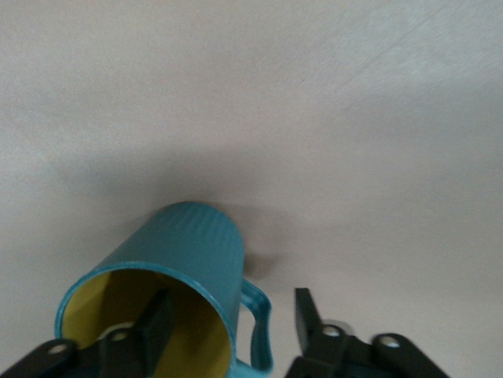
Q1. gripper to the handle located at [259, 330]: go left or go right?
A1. right

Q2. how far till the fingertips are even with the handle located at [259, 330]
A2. ~2.6 cm

